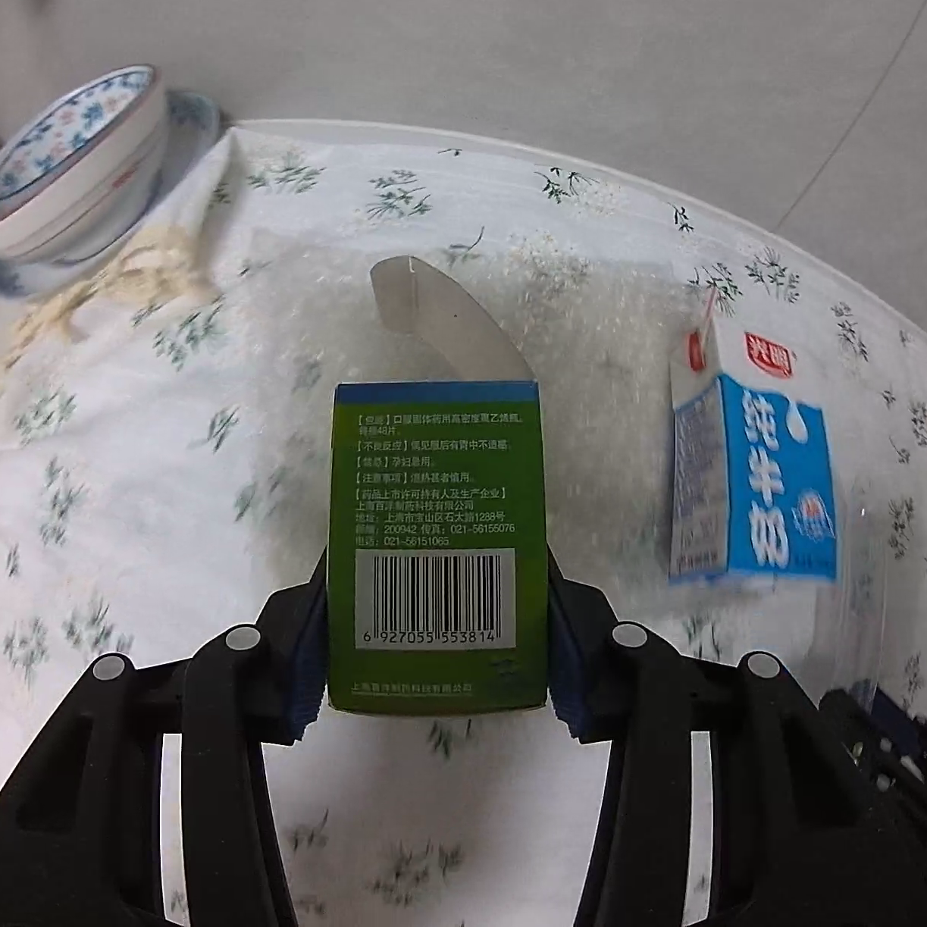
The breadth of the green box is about 4.5 cm.
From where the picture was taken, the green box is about 9.3 cm away.
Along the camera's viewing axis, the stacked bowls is 14.7 cm out.
